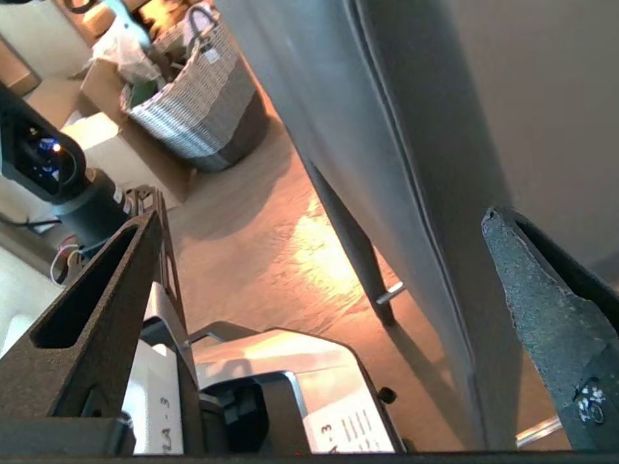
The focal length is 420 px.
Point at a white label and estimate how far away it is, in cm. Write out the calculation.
Position in the image: (343, 426)
Endpoints: (311, 447), (381, 419)
Size in pixels = sqrt((381 - 311)**2 + (447 - 419)**2) = 75 px
True size ~ 9.7 cm
Depth = focal length * true size / size in pixels = 420 * 9.7 / 75 = 54.3 cm
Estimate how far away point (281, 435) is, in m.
0.56
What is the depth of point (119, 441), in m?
0.06
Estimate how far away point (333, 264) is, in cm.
99.4
